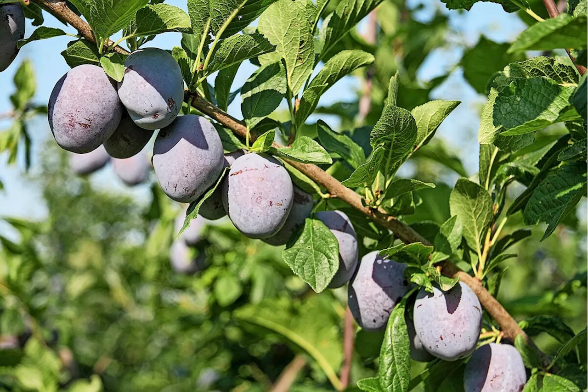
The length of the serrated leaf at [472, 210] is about 49 millimetres.
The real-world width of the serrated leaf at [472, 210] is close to 26 millimetres.
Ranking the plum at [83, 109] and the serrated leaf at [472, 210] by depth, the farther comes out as the serrated leaf.
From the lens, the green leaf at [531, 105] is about 468 millimetres away.
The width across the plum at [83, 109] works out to 39 millimetres.
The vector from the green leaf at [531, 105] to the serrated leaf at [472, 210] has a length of 113 millimetres.
